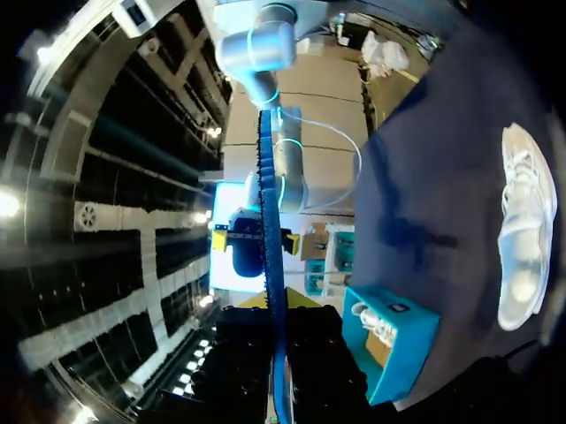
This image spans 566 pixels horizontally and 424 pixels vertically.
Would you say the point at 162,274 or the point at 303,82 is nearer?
the point at 303,82

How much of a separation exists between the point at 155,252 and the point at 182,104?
14.341 ft

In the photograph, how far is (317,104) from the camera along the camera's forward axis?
6.844 feet

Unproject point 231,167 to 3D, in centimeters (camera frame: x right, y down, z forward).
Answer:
(-59.2, -58.2, 210.7)

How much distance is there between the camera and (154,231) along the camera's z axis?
13.445 feet

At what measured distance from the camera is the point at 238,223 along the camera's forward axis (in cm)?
32.7

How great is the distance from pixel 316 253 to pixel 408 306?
4.731 ft

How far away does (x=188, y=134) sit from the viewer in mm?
5017

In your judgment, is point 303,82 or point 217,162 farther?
point 217,162

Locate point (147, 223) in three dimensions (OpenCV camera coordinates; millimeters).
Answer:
(-3384, 186, 3843)

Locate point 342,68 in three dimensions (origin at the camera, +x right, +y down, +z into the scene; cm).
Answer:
(93.6, -226.4, 207.4)

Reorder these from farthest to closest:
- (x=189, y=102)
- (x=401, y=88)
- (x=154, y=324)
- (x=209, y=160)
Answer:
1. (x=209, y=160)
2. (x=189, y=102)
3. (x=154, y=324)
4. (x=401, y=88)

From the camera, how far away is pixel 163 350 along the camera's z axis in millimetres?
3702

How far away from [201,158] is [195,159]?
0.972 ft

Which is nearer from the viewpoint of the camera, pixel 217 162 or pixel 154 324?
pixel 154 324

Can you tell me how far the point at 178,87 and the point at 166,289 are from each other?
19.538 feet

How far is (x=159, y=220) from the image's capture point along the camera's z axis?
13.992 ft

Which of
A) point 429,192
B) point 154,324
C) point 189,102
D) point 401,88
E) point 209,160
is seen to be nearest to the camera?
point 429,192

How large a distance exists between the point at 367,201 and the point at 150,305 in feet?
17.870

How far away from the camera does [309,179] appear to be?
7.005 ft

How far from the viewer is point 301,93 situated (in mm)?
2079

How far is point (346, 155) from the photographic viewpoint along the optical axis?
2119 mm

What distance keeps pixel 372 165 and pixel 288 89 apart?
2.006 metres
